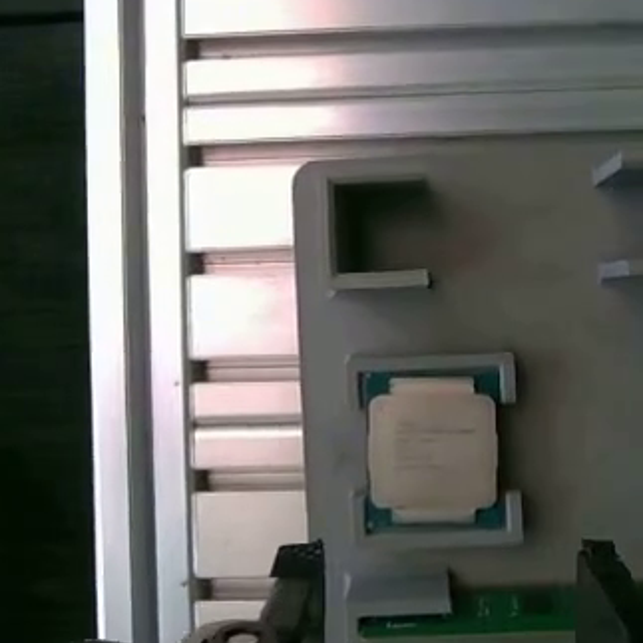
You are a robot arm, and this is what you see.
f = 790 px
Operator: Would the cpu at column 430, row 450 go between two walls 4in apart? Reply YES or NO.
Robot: YES
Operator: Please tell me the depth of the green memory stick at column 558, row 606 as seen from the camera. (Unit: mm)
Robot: 264
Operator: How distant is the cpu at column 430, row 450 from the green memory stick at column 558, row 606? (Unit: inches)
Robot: 2.7
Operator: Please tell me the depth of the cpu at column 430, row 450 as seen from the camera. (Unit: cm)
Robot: 26.5
